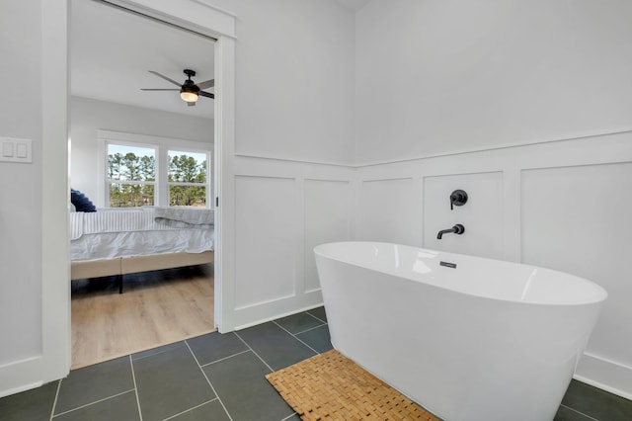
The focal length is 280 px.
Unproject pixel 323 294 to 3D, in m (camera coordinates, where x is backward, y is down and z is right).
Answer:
(-1.78, 0.53, 0.05)

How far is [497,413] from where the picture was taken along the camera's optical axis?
1.05 metres

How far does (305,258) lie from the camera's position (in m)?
2.42

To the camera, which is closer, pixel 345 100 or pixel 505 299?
pixel 505 299

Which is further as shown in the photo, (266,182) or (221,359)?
(266,182)

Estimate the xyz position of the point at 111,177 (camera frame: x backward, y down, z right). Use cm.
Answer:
(-484, -57, -352)

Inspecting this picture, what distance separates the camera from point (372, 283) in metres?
1.39

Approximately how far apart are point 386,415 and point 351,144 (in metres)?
2.18

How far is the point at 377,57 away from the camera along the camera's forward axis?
2584mm

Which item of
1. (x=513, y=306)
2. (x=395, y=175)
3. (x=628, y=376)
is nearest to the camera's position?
(x=513, y=306)

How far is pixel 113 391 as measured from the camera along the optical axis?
1369 millimetres

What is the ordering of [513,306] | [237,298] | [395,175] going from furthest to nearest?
1. [395,175]
2. [237,298]
3. [513,306]

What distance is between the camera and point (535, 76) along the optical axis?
164cm

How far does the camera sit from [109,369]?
1.55m

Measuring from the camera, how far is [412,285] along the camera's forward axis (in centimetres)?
122

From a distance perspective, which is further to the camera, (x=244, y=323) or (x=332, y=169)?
(x=332, y=169)

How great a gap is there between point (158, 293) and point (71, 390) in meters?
1.54

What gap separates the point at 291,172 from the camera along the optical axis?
2326 millimetres

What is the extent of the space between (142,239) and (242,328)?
167 cm

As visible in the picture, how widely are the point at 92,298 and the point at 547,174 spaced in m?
3.73

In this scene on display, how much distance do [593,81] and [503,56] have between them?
1.67 feet

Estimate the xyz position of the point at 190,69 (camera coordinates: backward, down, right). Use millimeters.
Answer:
(-3689, -1841, -1647)

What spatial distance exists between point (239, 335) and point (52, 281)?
42.6 inches
